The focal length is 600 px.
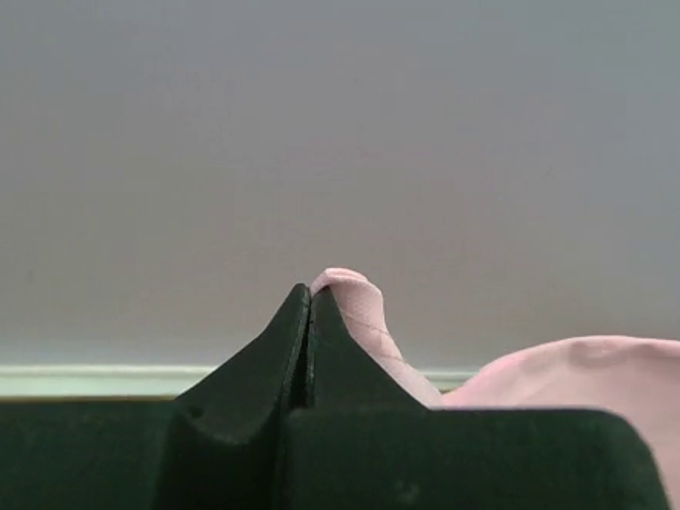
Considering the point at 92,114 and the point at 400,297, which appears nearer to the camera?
the point at 92,114

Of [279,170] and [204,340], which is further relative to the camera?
[204,340]

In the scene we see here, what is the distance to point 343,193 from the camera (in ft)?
1.748

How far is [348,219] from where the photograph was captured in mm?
558

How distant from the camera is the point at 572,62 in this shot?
0.483m

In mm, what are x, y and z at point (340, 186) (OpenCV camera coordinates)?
(1, -61, 526)

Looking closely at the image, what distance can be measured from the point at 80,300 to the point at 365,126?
1.022ft

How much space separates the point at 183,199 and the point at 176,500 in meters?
0.479

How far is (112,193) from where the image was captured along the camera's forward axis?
478mm

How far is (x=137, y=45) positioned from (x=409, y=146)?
9.15 inches

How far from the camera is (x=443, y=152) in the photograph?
0.523 meters

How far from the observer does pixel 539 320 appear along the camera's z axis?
0.764 metres

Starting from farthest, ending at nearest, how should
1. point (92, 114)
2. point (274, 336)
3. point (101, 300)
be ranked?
point (101, 300), point (92, 114), point (274, 336)

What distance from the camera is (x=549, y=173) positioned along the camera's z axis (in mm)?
572

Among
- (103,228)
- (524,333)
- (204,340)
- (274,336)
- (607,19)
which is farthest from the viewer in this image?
(524,333)

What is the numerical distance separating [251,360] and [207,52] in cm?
35.8

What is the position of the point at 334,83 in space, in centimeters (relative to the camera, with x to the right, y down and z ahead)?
(-0.4, -13.0, 44.8)

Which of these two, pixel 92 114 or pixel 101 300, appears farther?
pixel 101 300

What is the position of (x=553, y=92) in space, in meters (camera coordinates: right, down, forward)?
(0.181, -0.138, 0.501)

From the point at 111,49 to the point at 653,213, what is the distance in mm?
569

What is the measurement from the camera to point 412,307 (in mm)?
680

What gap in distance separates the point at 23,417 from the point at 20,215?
0.502 metres

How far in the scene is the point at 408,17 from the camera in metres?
0.422
